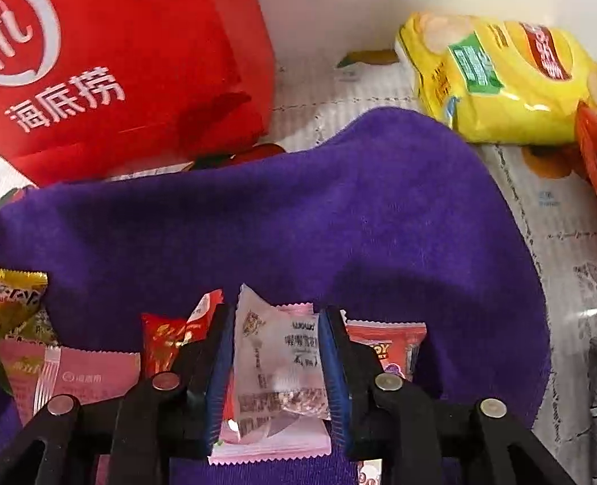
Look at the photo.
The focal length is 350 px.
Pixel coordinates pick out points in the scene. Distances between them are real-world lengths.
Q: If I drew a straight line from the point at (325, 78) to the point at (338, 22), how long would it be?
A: 5.1 centimetres.
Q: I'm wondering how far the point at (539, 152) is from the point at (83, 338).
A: 32.8 centimetres.
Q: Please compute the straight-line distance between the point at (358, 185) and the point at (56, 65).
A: 17.3 centimetres.
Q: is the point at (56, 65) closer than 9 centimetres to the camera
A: No.
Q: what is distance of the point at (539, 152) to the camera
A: 19.8 centimetres.
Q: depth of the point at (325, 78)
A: 25.5 centimetres.
